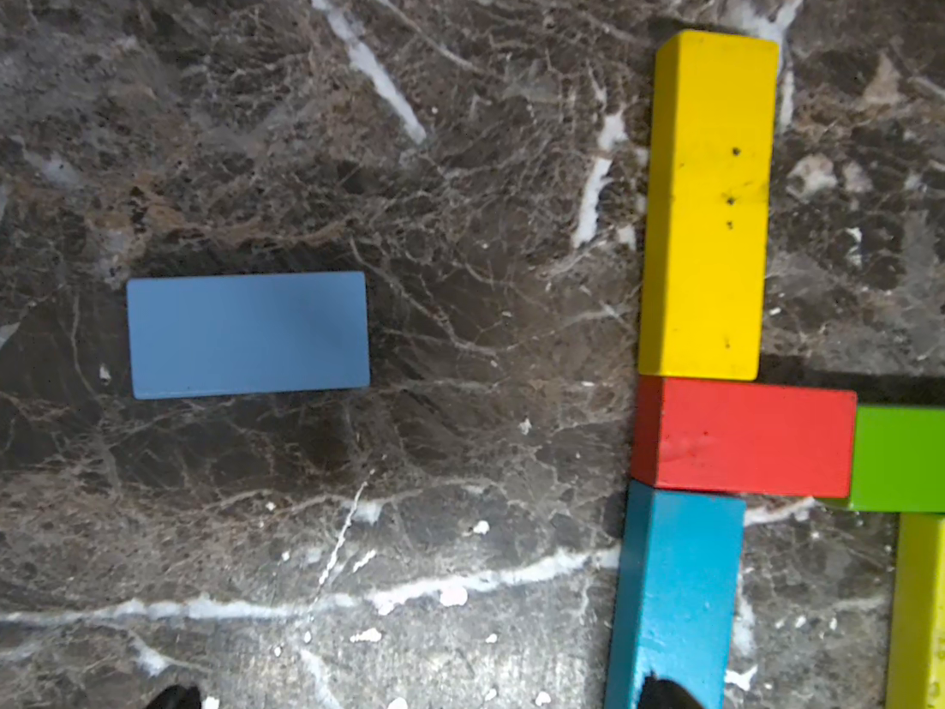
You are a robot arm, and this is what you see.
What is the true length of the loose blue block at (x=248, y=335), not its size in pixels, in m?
0.06 metres

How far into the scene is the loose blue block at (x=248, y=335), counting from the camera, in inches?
6 inches

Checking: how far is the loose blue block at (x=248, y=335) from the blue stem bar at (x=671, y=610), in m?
0.14 metres

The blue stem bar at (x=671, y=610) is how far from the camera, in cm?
16 centimetres

